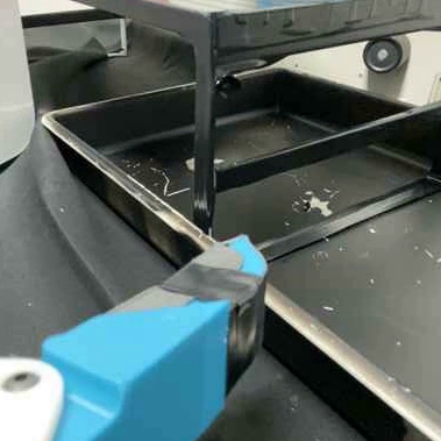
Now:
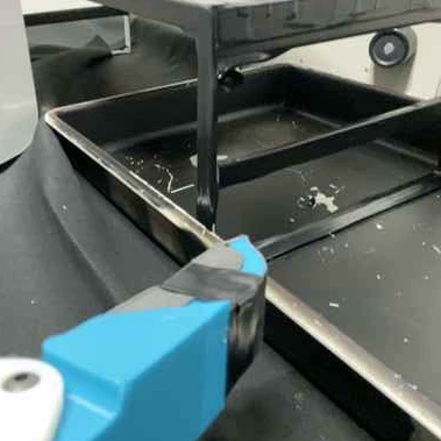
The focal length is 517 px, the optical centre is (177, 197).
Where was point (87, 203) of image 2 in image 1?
[84, 205]
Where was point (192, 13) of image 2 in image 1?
[191, 20]
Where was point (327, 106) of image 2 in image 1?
[322, 111]
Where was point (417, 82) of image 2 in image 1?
[410, 88]
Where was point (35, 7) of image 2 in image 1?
[33, 9]
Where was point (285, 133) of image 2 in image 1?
[281, 137]
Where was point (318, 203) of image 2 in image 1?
[313, 207]
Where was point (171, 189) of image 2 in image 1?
[168, 192]
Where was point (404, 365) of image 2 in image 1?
[396, 367]
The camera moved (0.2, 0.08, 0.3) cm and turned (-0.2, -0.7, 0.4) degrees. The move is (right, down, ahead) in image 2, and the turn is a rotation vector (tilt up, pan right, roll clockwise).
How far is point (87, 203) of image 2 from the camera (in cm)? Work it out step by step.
Same point in image 1: (84, 205)
Lens distortion: small
With the camera's turn undone = (84, 205) rotated by (0.2, 0.7, -0.4) degrees = (91, 204)
Shift in x = 91 − 87 = 4 px, too small to triangulate
Depth by eye ≈ 36.1 cm
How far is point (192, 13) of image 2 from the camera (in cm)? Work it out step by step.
Same point in image 1: (191, 20)
Lens distortion: small
With the camera's turn undone = (191, 20) rotated by (0.2, 0.7, -0.4) degrees = (196, 18)
Shift in y = 18 − 13 = 5 px, too small to triangulate
Depth by eye ≈ 24.6 cm
